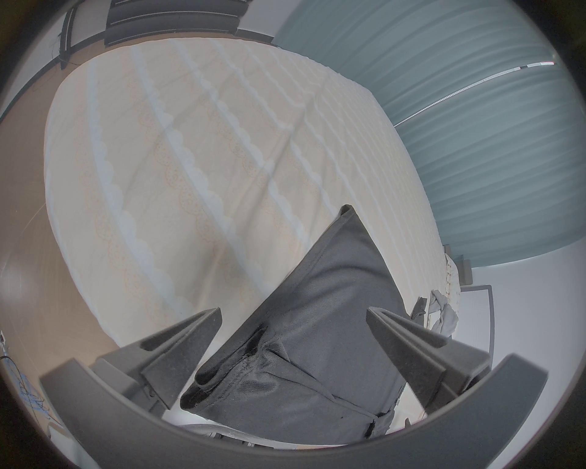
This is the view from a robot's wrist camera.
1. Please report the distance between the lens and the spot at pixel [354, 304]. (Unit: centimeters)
21.7 cm.
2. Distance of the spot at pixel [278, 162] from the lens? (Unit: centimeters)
19.5 cm.
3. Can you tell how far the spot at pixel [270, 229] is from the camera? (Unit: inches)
6.8 in.
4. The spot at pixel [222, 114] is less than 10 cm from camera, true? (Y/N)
N.
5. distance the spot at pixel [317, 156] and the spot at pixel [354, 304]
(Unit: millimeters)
242 mm.
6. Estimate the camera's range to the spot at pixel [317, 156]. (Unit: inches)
9.6 in.
